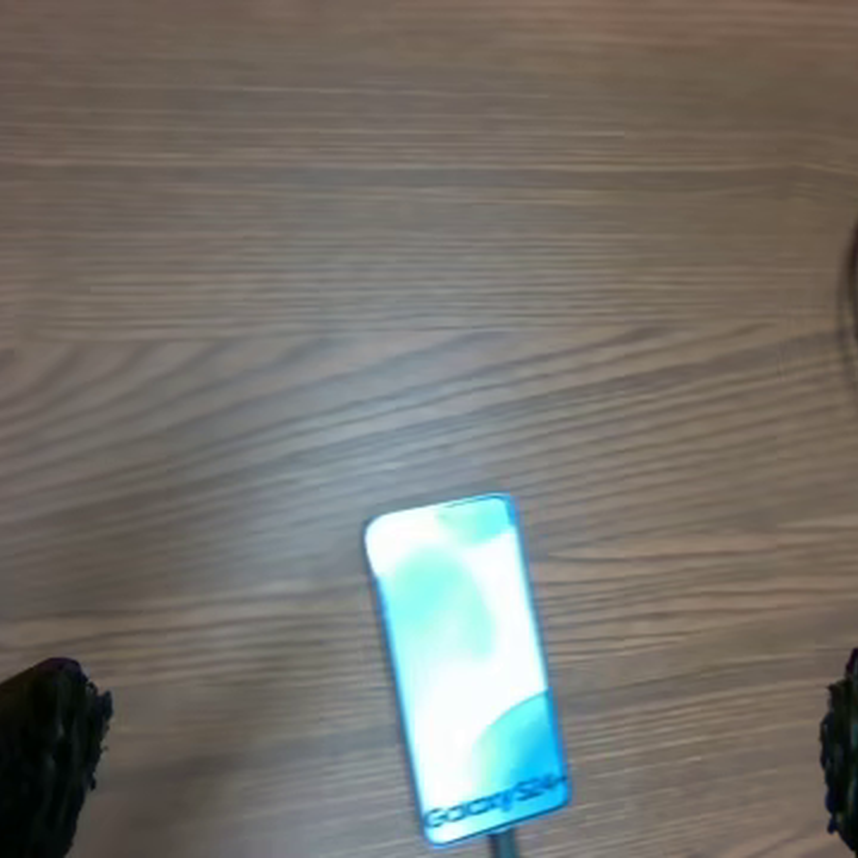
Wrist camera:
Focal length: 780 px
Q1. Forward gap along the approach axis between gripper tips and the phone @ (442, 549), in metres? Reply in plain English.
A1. Looking down the gripper's axis, the fingertips are behind the phone @ (442, 549) by 0.247 metres.

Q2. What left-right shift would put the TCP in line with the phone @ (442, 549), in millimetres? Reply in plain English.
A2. Compared with the fingertips, the phone @ (442, 549) sits off to the side by 16 millimetres to the left.

